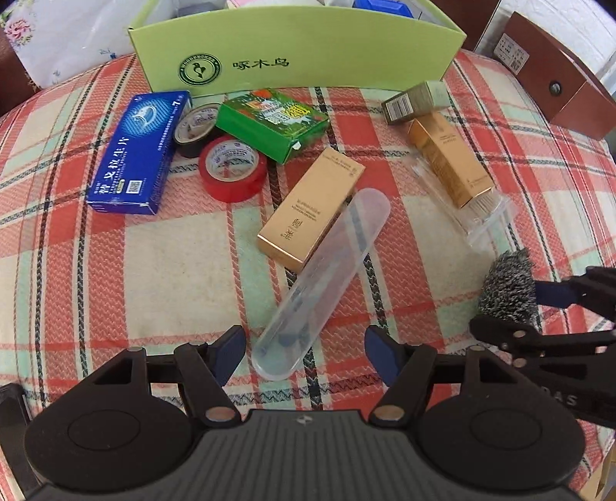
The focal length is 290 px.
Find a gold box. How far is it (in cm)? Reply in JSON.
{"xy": [312, 208], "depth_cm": 16.6}
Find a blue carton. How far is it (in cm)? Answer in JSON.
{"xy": [139, 150], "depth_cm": 17.3}
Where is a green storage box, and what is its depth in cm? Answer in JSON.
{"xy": [297, 50], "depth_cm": 18.5}
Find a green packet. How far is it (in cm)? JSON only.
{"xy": [273, 121], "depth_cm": 17.0}
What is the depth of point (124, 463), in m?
0.037
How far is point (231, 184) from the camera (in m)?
0.174
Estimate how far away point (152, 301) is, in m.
0.164
